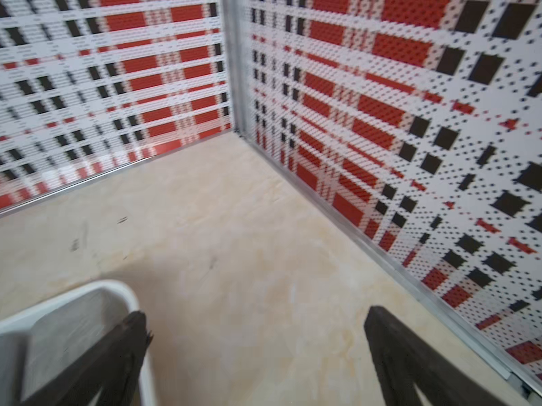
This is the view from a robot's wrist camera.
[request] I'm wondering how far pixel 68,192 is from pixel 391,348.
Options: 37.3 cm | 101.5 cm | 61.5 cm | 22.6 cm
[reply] 61.5 cm
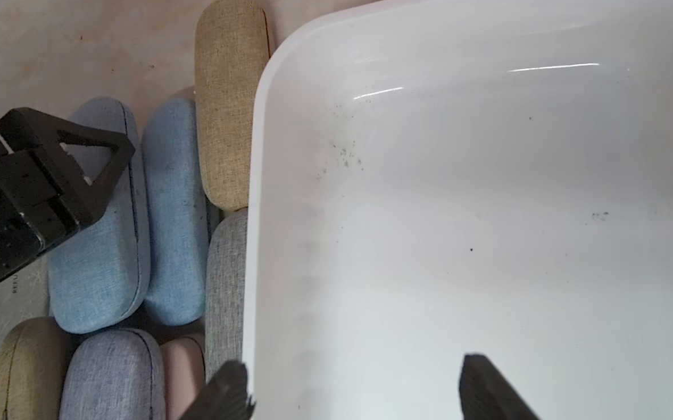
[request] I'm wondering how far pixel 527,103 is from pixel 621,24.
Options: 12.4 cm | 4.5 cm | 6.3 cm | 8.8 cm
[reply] 6.3 cm
